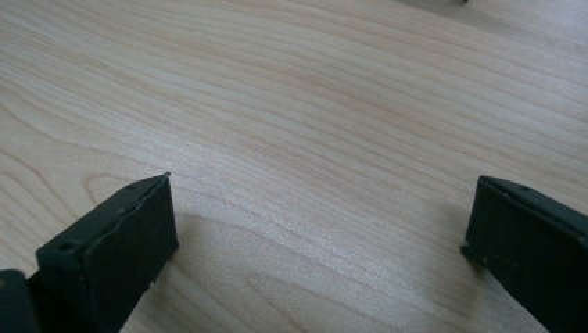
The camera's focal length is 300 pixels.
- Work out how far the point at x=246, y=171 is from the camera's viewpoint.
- 108 millimeters
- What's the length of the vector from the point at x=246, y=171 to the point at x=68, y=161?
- 65 millimeters
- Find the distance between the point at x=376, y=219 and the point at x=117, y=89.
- 115 millimeters
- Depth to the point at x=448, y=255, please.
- 95 millimeters
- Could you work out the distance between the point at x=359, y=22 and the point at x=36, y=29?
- 152 millimeters
